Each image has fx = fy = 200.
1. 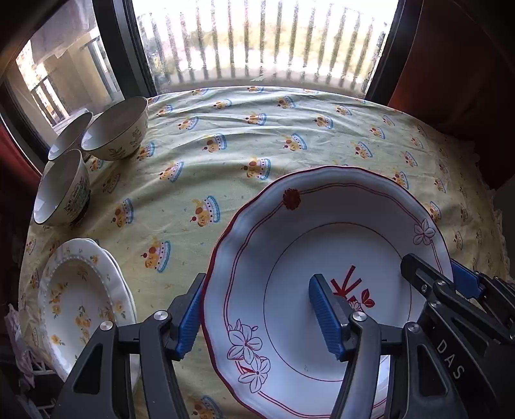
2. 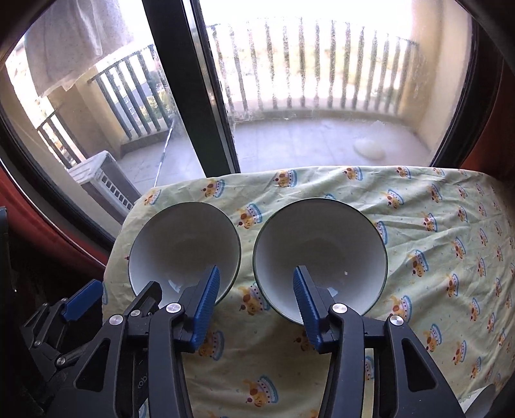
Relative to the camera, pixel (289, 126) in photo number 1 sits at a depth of 0.290 meters.
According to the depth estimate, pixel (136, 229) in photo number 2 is 0.277 meters from the camera.
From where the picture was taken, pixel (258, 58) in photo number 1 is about 1.402 meters away.
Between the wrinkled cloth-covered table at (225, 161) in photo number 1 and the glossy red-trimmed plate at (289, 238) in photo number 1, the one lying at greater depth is the wrinkled cloth-covered table.
